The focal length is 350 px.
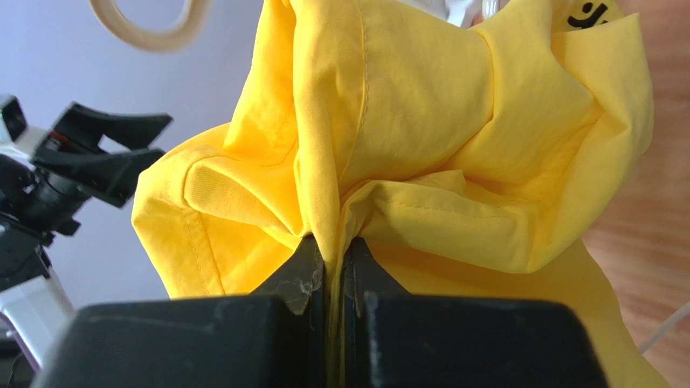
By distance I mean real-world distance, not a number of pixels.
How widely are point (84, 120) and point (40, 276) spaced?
0.668ft

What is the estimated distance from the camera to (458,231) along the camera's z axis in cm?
13.1

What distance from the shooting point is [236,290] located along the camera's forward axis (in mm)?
153

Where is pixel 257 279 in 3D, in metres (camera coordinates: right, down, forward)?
(-0.036, 0.038, 0.152)

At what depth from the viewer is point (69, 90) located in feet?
2.233

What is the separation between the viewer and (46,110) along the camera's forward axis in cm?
67.0

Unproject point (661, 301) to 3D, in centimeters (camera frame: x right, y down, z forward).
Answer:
(27.3, 9.2, 29.3)

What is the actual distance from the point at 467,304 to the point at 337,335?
70 millimetres

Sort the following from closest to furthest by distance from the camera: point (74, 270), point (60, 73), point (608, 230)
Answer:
point (608, 230)
point (60, 73)
point (74, 270)

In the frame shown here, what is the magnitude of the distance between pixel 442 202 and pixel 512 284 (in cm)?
5.7

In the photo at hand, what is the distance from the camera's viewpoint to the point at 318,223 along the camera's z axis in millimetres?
106

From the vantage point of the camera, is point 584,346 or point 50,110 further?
point 50,110

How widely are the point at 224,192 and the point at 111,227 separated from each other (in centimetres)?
85.3

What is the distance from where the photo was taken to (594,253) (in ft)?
1.094

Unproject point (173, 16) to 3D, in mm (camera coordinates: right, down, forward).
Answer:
(-364, -382, 749)

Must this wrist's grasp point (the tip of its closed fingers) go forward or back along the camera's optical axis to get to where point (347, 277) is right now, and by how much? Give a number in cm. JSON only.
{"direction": "back", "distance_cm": 5.9}

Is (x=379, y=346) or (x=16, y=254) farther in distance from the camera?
(x=16, y=254)

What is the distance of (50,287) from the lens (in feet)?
1.436

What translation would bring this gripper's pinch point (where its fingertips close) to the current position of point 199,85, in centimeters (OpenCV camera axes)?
(-33.0, -26.9, 66.2)

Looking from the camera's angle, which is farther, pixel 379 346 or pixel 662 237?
pixel 662 237

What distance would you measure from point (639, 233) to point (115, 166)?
0.540m

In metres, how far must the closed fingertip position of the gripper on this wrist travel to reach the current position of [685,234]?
0.318

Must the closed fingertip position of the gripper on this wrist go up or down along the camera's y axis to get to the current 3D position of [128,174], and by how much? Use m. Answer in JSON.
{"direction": "up", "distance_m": 0.039}

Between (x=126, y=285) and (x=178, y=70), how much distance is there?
1.788ft

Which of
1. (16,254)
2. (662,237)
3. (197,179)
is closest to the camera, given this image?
(197,179)

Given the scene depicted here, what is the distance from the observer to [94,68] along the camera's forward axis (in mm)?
694

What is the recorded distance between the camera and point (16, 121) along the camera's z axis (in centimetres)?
38.4
